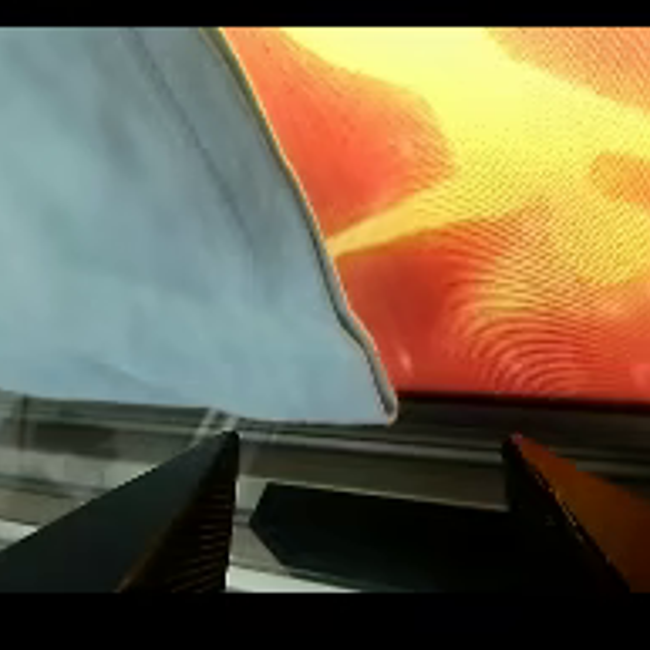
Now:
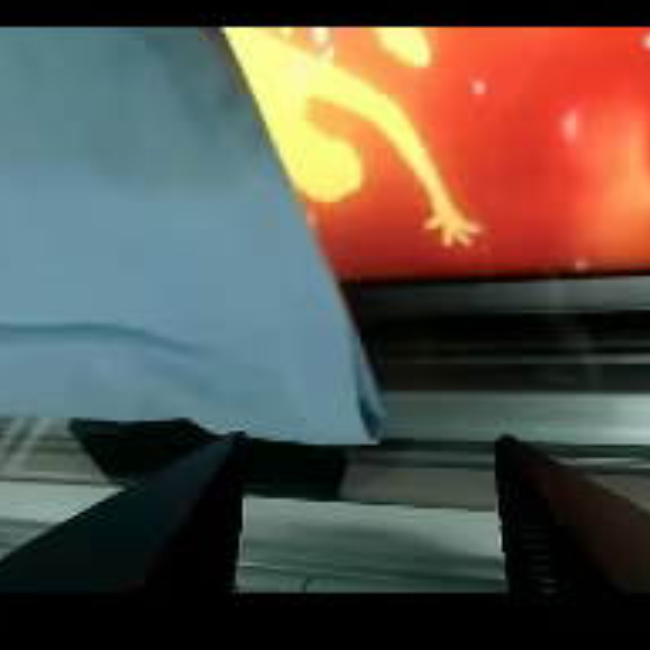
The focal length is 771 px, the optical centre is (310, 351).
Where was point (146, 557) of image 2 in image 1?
on the gripper
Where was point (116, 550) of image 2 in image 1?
on the gripper
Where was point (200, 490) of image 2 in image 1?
on the gripper
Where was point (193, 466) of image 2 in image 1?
on the gripper
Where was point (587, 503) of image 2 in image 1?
on the gripper
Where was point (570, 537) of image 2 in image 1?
on the gripper
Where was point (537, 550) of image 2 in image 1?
on the gripper
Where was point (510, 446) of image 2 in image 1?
on the gripper
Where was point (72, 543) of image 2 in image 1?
on the gripper
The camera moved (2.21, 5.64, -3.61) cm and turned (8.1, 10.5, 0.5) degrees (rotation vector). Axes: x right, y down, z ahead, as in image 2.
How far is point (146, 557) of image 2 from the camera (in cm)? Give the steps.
Match in image 1: it moves with the camera, so can't triangulate
Depth ≈ 10.8 cm
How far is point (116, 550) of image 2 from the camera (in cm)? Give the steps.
Match in image 1: it moves with the camera, so can't triangulate
Depth ≈ 10.6 cm
